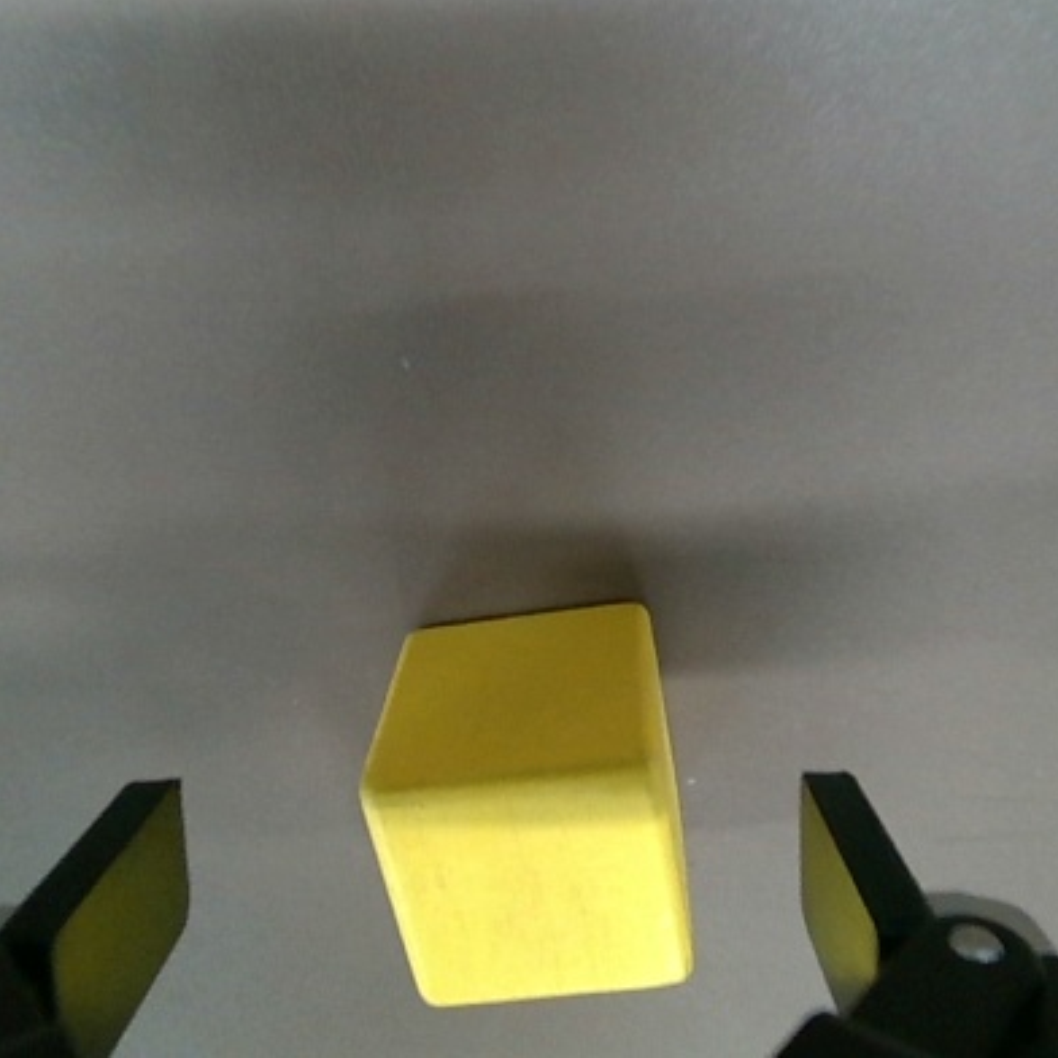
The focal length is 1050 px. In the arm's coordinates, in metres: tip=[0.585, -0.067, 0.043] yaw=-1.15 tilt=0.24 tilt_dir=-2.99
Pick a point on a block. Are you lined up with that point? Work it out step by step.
Block: at (527, 802)
Where the gripper would land: (497, 772)
Offset right in the picture ≈ 0.005 m
Offset up in the picture ≈ -0.002 m
Picture right, in the arm's axes = (cos(yaw), sin(yaw)) = (cos(-1.15), sin(-1.15)) = (0.408, -0.913)
Picture up, in the arm's axes = (-sin(yaw), cos(yaw)) = (0.913, 0.408)
Move = offset right × picture right + offset up × picture up = 0.005 × (0.408, -0.913) + (-0.002) × (0.913, 0.408) = (0.000, -0.005) m
Goal = tip + move = (0.585, -0.067) + (0.000, -0.005) = (0.585, -0.072) m
Length of the move = √(0.000² + (-0.005)²) = 0.005 m
Lined up (within 0.02 m)? 0.005 < 0.02, so yes
